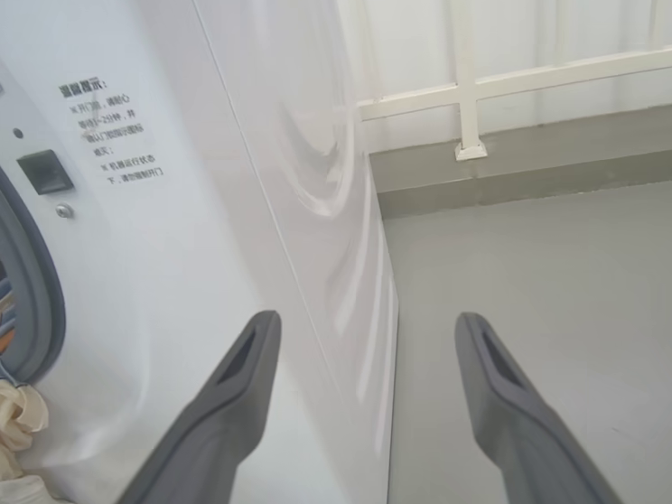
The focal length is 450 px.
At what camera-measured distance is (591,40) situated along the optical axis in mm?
876

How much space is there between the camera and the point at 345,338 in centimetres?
39.0

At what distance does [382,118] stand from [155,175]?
90.1cm

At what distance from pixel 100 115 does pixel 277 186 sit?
10.7cm

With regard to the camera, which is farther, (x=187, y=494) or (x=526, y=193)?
(x=526, y=193)

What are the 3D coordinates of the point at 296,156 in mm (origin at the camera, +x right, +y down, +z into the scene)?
(-28, -66, 313)

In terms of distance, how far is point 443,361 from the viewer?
0.653 metres

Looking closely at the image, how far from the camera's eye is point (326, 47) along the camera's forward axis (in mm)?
431

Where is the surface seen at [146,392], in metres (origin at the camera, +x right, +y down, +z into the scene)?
(-0.128, 0.095, 0.302)

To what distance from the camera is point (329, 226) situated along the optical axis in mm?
381

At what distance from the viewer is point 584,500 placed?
0.059m

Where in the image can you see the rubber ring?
(35, 290)

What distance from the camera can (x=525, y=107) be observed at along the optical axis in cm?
105.4

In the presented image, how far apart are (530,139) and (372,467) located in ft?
2.898

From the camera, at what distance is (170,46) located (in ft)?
0.600

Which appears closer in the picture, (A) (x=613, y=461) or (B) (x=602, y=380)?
(A) (x=613, y=461)

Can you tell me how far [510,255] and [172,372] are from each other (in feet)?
2.281

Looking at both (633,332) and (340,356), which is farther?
(633,332)
